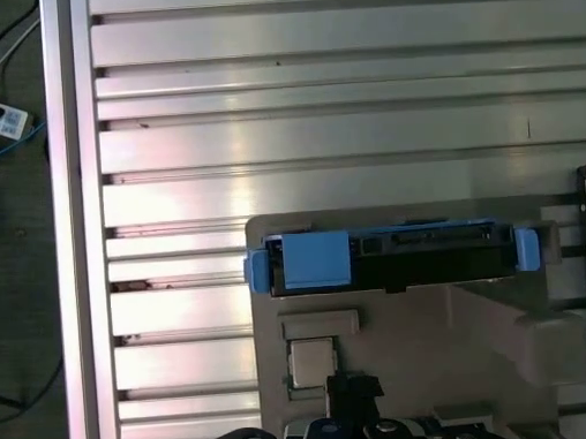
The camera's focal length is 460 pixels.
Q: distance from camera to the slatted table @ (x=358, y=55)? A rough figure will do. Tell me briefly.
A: 34 cm.
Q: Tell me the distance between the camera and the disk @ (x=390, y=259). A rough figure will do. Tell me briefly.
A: Estimated at 18 cm.
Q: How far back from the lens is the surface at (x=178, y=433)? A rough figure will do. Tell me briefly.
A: 34 cm from the camera.
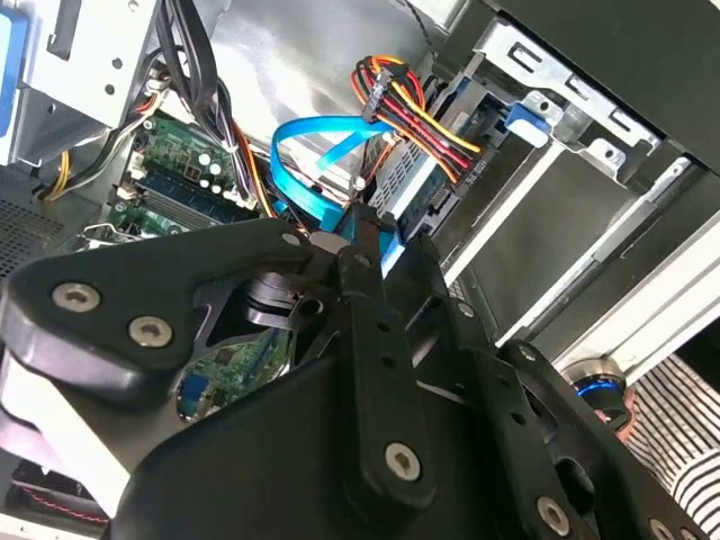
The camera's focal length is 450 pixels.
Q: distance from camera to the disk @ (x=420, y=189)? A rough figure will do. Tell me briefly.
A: 20 cm.
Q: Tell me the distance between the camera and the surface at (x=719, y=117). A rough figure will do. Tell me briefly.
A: Estimated at 16 cm.
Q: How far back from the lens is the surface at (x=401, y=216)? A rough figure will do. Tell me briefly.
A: 21 cm from the camera.
